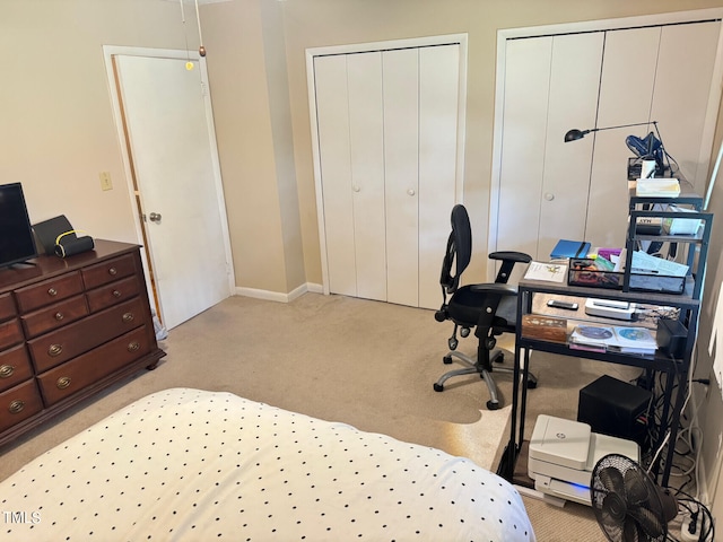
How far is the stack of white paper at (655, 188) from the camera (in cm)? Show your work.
Endpoints: (635, 187), (680, 188)
Real size: about 16.0 cm
Apparent size = sqrt((680 - 635)^2 + (188 - 187)^2) = 45 px
Focal length: about 500 px
Distance = focal length * real size / apparent size = 500 * 16.0 / 45 = 177.8 cm
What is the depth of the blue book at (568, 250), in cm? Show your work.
Endpoints: (552, 249), (590, 249)
Real size: about 20.6 cm
Apparent size = 590 - 552 = 38 px
Distance = focal length * real size / apparent size = 500 * 20.6 / 38 = 271.1 cm
